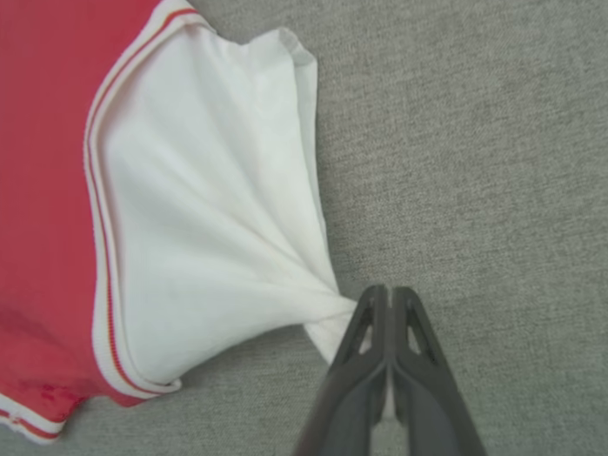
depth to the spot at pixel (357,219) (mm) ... 143
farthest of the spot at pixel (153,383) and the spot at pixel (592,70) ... spot at pixel (153,383)
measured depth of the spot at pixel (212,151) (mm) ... 147
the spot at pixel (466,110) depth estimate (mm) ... 134
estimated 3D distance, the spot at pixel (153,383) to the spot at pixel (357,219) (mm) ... 88
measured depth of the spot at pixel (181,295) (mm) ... 141
